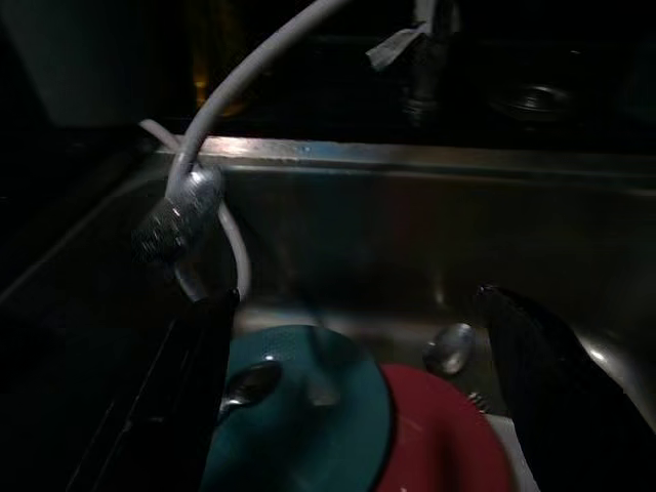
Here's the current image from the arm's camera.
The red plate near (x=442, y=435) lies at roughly 324 mm from the camera.
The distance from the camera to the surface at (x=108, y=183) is 348 mm.
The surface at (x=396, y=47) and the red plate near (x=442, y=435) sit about 319 mm from each other.
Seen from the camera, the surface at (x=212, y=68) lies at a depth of 382 mm.
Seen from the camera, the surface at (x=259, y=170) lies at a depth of 378 mm.
